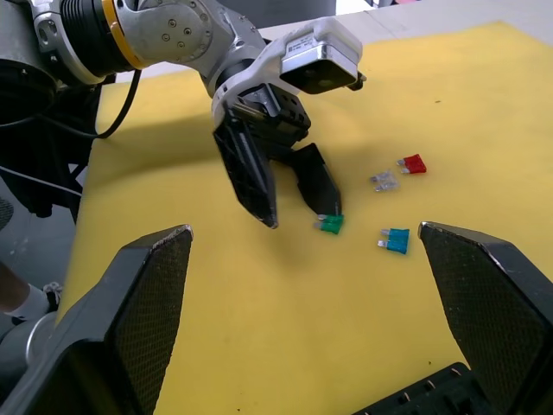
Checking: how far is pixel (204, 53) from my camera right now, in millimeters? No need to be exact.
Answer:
264
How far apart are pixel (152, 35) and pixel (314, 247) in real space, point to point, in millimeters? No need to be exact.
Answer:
192
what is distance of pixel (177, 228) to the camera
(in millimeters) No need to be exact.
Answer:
96
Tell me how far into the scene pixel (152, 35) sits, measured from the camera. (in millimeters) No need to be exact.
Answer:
244
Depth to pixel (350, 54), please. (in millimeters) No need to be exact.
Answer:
219
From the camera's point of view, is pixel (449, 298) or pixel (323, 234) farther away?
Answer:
pixel (323, 234)
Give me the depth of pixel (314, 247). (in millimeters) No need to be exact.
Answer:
239
